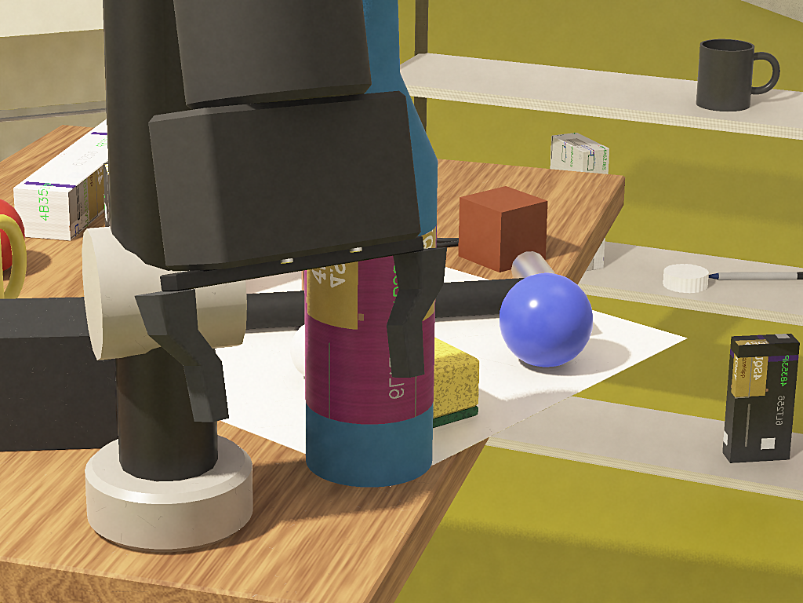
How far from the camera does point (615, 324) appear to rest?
54.90 inches

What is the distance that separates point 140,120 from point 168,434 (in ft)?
0.579

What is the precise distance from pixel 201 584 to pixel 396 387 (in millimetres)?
169

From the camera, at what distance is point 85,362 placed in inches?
46.06

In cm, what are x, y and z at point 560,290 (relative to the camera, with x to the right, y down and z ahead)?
(10.4, -0.7, 129.1)

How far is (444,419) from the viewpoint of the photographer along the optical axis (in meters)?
1.226

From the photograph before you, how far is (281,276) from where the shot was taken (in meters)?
1.480

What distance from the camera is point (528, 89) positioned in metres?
2.668

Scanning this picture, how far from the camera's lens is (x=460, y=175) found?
68.14 inches

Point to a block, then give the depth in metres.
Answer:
(501,227), 1.482 metres

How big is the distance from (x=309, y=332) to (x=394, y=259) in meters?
0.358

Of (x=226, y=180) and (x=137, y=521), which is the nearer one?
(x=226, y=180)

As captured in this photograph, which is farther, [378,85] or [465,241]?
[465,241]

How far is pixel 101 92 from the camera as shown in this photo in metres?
2.719

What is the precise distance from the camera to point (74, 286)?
1.455m

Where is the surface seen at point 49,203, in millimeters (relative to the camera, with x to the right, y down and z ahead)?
(-276, -77, 1544)

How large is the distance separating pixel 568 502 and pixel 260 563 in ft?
5.349

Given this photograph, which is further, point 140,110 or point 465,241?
point 465,241
